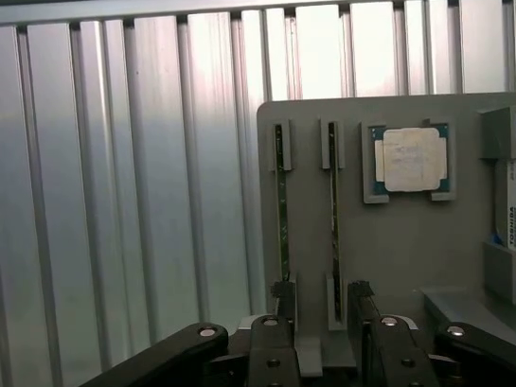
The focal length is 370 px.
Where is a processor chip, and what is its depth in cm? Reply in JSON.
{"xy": [412, 159], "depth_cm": 25.5}
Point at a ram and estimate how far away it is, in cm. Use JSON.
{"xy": [333, 220], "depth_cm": 26.1}
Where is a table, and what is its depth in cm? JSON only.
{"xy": [143, 184], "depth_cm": 28.0}
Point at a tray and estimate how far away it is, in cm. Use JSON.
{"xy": [407, 259], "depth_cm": 27.1}
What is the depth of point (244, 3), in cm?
27.2
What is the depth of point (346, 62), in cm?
27.5
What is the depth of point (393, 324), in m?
0.104
